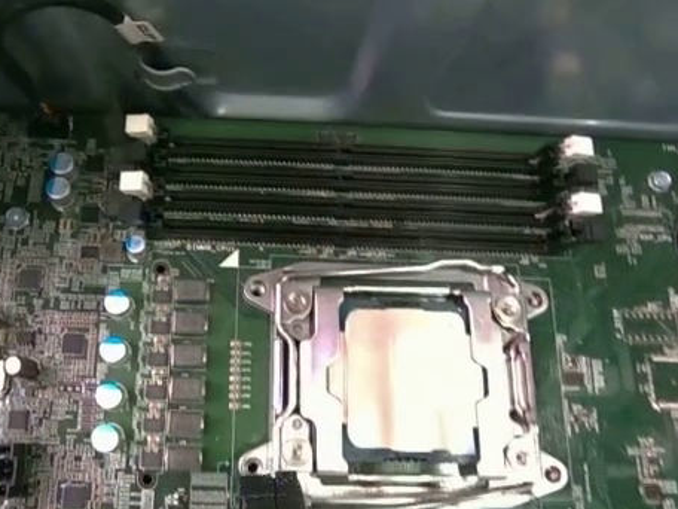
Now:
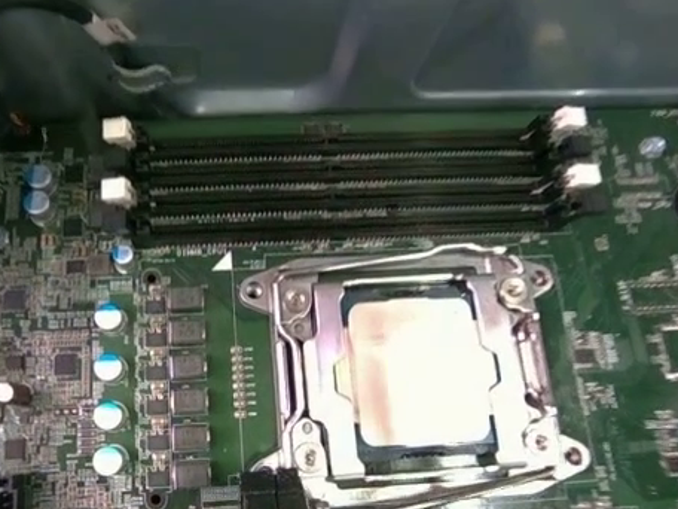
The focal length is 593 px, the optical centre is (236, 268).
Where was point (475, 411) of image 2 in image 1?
[460, 422]
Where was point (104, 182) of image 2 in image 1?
[123, 174]
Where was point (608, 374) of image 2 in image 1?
[594, 398]
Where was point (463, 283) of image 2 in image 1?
[459, 298]
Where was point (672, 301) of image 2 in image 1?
[665, 333]
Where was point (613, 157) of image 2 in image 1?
[620, 187]
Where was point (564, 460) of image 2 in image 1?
[543, 477]
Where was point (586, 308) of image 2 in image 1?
[578, 333]
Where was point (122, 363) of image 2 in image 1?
[126, 347]
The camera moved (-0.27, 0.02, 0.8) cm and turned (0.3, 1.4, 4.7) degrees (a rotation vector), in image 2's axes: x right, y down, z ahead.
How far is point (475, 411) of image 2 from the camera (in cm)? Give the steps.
In image 1: (460, 422)
Lens distortion: small
Without the rotation = (460, 422) rotated by (-0.3, -1.4, -4.7) degrees = (456, 406)
Disparity in x = 456 - 475 = -19 px
Pixels from centre = 456 - 236 = 220 px
Depth = (focal length * move right - pixels from centre * move ahead) / disparity = (593 * (-0.27) - 220 * 0.8) / (-19) = (-160.11 - 176) / (-19) = -336.11 / (-19) = 17.7 cm
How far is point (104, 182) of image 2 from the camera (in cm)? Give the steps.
In image 1: (123, 174)
Lens distortion: small
Without the rotation = (123, 174) rotated by (-0.3, -1.4, -4.7) degrees = (101, 187)
Disparity in y = 187 - 182 = 5 px, too small to triangulate
Estimated depth ≈ 17.8 cm
